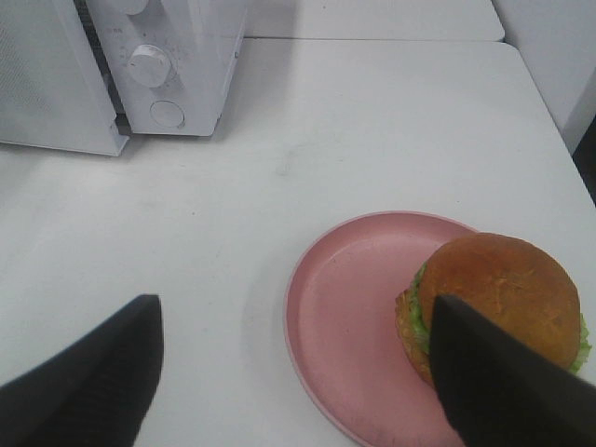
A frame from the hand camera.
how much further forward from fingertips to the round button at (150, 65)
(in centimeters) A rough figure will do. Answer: Depth-wise, along the approach, the round button at (150, 65) lies in front of the fingers by 36 cm.
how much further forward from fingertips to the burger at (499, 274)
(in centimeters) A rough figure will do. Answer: Depth-wise, along the approach, the burger at (499, 274) lies in front of the fingers by 14 cm.
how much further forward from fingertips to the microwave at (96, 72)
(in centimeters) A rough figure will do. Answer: Depth-wise, along the approach, the microwave at (96, 72) lies in front of the fingers by 39 cm.
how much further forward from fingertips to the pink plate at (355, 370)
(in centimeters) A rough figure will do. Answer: Depth-wise, along the approach, the pink plate at (355, 370) lies in front of the fingers by 18 cm.
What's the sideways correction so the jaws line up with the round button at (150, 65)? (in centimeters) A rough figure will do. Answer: Compared with the fingertips, the round button at (150, 65) sits off to the side by 13 cm left.
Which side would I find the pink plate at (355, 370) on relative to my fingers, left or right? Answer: Compared with the jaws, the pink plate at (355, 370) is off to the right.
